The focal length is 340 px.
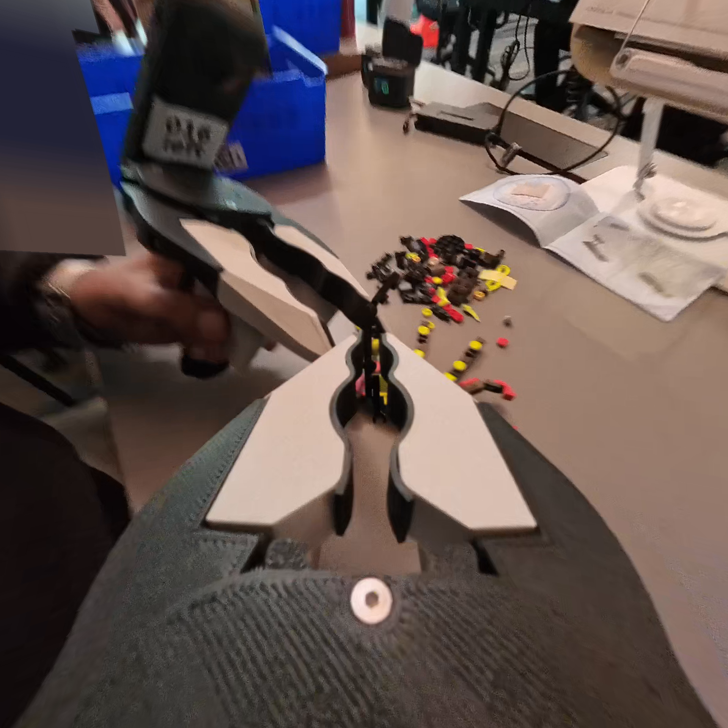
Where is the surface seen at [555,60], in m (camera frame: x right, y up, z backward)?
(1.021, 1.609, -1.787)

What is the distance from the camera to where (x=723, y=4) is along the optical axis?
246 mm

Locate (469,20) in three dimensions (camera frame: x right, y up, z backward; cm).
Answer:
(52.2, 168.1, -166.2)

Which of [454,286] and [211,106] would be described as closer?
[211,106]

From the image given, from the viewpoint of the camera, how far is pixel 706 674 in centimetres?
16.1

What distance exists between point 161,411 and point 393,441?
177 mm

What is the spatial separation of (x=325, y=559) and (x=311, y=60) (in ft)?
1.796

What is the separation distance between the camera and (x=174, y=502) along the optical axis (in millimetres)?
68

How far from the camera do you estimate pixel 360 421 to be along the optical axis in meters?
0.252

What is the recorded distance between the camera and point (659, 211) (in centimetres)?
37.8

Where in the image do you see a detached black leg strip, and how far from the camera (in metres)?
[380,291], 0.319 metres

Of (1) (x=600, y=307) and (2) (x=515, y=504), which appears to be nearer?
(2) (x=515, y=504)

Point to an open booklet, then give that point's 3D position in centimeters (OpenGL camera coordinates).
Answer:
(583,232), at (24.4, 14.5, -37.0)

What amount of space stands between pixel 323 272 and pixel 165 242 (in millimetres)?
74

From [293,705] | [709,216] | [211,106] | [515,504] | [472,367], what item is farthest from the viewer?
[709,216]

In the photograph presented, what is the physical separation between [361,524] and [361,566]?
22 mm

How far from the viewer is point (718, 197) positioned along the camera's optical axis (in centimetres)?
40.7

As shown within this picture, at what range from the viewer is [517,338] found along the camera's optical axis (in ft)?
0.959

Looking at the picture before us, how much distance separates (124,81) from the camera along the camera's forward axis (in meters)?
0.461
